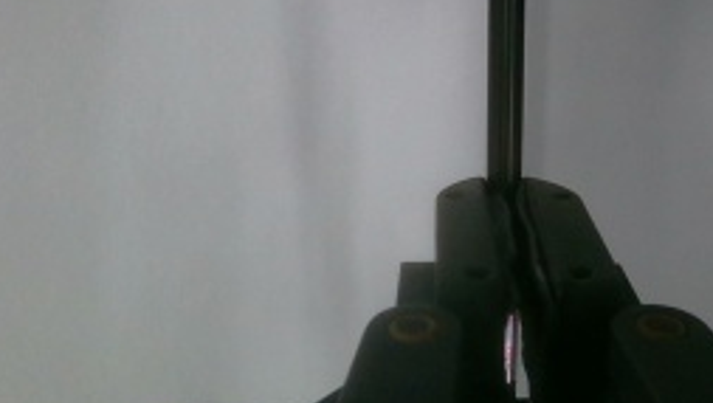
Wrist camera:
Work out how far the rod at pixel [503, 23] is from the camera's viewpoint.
3.1 in
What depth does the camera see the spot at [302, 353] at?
6.5 in
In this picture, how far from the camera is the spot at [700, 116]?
6.1 in
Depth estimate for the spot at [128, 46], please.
6.5 in
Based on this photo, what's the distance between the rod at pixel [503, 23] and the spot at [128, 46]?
4.6 in
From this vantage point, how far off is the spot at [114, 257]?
6.6 in
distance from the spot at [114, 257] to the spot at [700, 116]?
6.3 in
